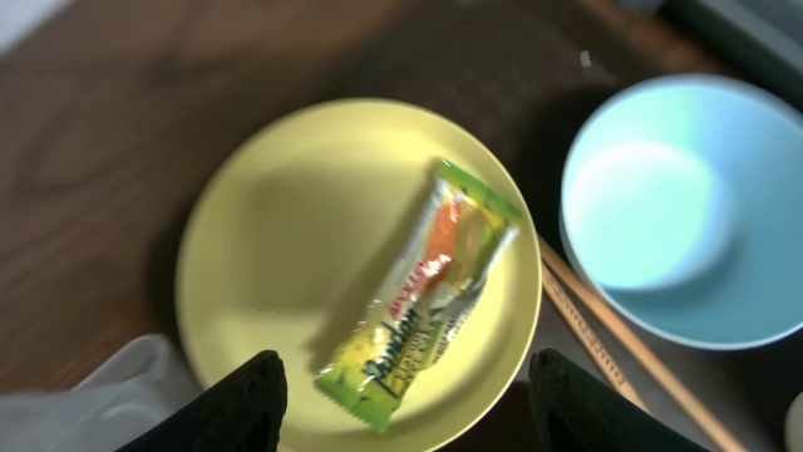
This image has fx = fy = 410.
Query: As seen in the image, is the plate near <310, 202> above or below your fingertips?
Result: above
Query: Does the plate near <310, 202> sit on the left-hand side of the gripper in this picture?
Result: yes
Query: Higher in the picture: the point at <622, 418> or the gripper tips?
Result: the gripper tips
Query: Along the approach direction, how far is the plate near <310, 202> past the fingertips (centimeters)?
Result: 14.7 centimeters
